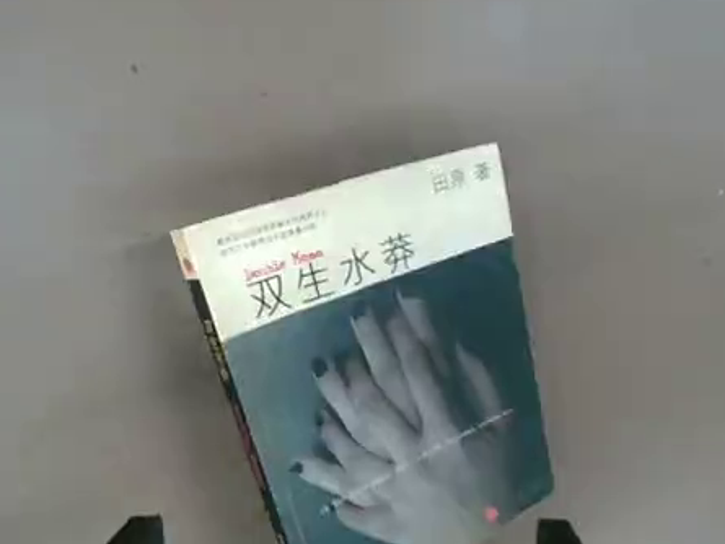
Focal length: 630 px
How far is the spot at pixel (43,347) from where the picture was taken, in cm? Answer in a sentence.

The spot at pixel (43,347) lies at roughly 28.5 centimetres from the camera.

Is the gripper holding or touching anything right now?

Nothing that can be seen

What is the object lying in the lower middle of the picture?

A paperback book

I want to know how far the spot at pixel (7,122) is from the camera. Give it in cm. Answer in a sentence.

Relative to the camera, the spot at pixel (7,122) sits at a depth of 27.0 centimetres.

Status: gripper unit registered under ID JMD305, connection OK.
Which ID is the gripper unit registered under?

The gripper unit is registered under ID JMD305.

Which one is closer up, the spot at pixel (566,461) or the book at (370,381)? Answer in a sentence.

Comparing how far the spot at pixel (566,461) and the book at (370,381) are from the camera, the nearer is the book at (370,381).

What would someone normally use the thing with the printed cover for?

It is normally used for reading.

